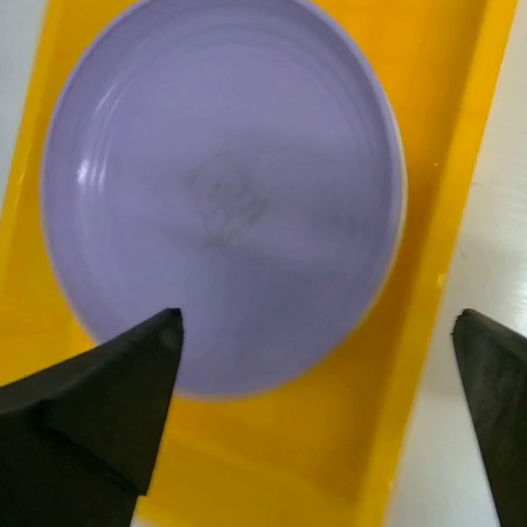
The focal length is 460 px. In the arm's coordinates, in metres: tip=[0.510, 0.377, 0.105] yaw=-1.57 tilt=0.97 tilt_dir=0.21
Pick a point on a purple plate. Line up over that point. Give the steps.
Purple plate: pixel (219, 181)
Where the gripper would land: (350, 312)
Gap right in the picture ≈ -0.068 m
Gap up in the picture ≈ 0.062 m
Picture right, in the arm's axes = (cos(yaw), sin(yaw)) = (cos(-1.57), sin(-1.57)) = (0.001, -1.000)
Picture up, in the arm's axes = (-sin(yaw), cos(yaw)) = (1.000, 0.001)
Move = gap right × picture right + gap up × picture up = -0.068 × (0.001, -1.000) + 0.062 × (1.000, 0.001) = (0.062, 0.068) m
Goal = tip + move = (0.510, 0.377) + (0.062, 0.068) = (0.572, 0.445) m
Distance to move = √(0.062² + 0.068²) = 0.092 m
Lined up before the move (within 0.02 m)? 0.092 ≥ 0.02, so no
